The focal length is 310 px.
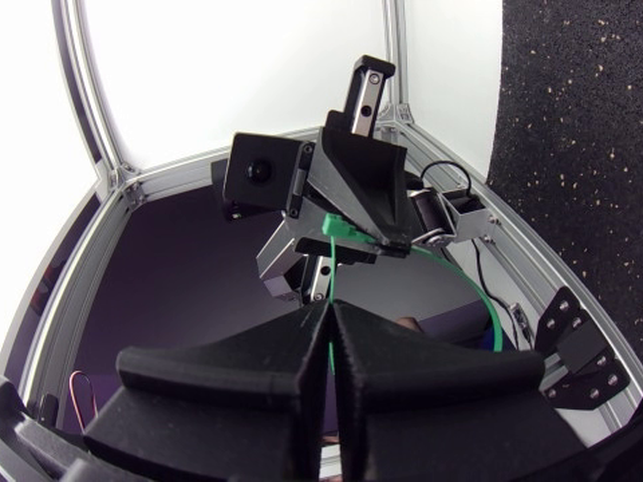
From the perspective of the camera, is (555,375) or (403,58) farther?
(403,58)

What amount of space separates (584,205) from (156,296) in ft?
6.155

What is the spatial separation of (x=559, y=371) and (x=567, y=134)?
0.266 meters

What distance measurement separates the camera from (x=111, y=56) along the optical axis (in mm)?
496

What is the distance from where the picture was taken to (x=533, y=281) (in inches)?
13.41

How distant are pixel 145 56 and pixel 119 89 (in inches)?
4.10

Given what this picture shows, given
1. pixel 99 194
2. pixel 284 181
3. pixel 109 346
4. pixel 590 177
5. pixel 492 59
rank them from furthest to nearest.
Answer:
pixel 109 346
pixel 99 194
pixel 492 59
pixel 590 177
pixel 284 181

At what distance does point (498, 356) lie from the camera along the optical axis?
40 mm

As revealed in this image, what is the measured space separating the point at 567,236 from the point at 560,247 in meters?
0.021

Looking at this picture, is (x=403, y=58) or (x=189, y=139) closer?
(x=403, y=58)

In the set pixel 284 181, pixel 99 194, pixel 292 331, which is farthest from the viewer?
pixel 99 194

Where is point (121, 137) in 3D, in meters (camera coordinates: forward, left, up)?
(0.633, 0.524, 0.260)

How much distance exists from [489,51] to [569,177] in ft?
0.754

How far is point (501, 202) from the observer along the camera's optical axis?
408 millimetres

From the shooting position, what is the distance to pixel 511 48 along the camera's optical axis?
28.3 centimetres

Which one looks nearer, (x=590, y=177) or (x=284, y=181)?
(x=284, y=181)

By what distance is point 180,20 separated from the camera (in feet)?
1.626

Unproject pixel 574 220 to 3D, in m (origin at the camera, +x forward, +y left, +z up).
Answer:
(0.271, -0.301, 0.021)

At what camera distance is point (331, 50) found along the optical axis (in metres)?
0.621

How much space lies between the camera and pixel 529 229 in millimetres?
357

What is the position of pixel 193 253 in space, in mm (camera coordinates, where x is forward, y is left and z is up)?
(1732, 775, -83)

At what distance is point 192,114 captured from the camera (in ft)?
2.137

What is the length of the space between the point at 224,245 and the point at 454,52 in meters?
1.599
